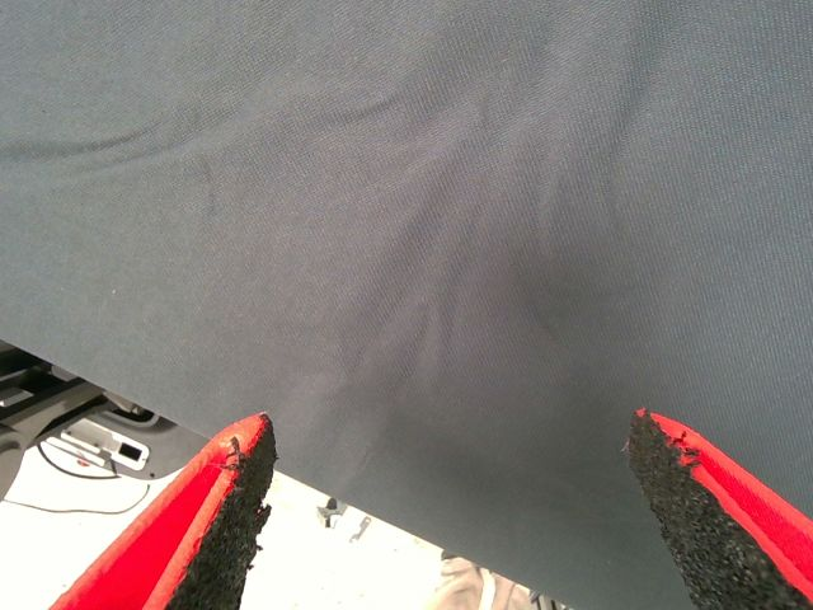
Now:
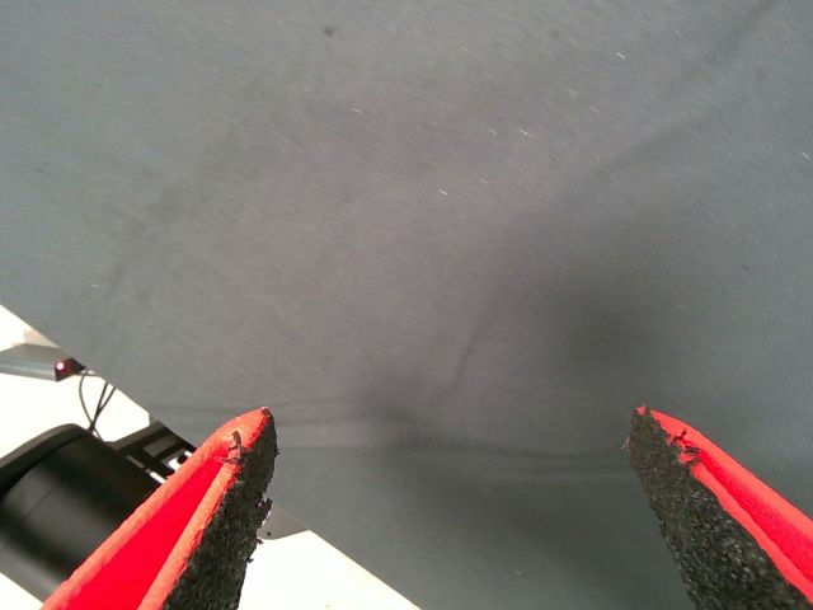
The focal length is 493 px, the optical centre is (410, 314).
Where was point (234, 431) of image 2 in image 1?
on the gripper
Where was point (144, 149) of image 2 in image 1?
out of view
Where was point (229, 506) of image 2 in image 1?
on the gripper
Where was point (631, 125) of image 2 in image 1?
out of view
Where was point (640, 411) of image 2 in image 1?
on the gripper
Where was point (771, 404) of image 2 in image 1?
[279, 52]
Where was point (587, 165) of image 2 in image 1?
out of view
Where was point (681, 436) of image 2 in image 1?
on the gripper
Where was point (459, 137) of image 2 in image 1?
out of view
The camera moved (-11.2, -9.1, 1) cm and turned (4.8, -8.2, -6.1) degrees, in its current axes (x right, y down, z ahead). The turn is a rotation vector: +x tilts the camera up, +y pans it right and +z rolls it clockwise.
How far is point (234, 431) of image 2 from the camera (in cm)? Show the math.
In image 1: it moves with the camera, so can't triangulate
Estimated depth ≈ 8.3 cm
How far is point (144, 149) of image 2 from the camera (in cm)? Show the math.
In image 1: out of view, so can't triangulate
Estimated depth ≈ 16.0 cm
